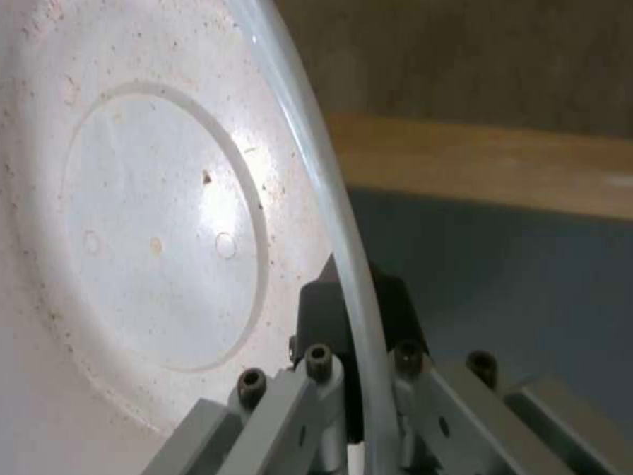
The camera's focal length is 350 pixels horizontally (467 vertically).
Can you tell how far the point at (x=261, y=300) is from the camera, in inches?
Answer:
The camera is separated from the point at (x=261, y=300) by 6 in.
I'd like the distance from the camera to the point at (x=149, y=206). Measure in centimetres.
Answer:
From the viewpoint of this photo, the point at (x=149, y=206) is 16 cm away.
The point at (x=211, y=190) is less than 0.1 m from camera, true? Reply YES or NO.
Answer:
NO.
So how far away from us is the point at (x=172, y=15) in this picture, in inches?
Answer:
The point at (x=172, y=15) sits 5 in from the camera.
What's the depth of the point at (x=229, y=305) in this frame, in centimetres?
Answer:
The point at (x=229, y=305) sits 16 cm from the camera.
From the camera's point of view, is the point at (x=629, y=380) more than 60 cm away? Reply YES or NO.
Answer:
NO.
